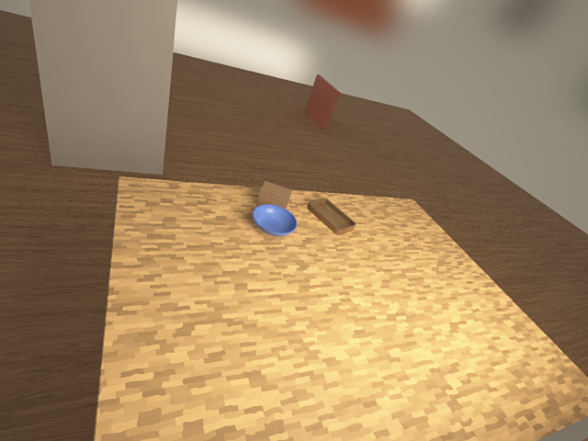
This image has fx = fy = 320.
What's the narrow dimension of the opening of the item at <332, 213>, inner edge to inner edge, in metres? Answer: approx. 0.08 metres
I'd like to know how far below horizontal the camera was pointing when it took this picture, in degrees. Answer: approx. 34 degrees
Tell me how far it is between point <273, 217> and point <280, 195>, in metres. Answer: approx. 0.07 metres
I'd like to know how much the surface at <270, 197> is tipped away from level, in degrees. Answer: approx. 89 degrees
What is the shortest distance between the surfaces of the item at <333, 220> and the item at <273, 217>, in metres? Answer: approx. 0.12 metres
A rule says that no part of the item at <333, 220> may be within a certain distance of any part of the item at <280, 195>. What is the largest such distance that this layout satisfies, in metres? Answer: approx. 0.07 metres
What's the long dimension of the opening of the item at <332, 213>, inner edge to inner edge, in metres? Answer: approx. 0.15 metres
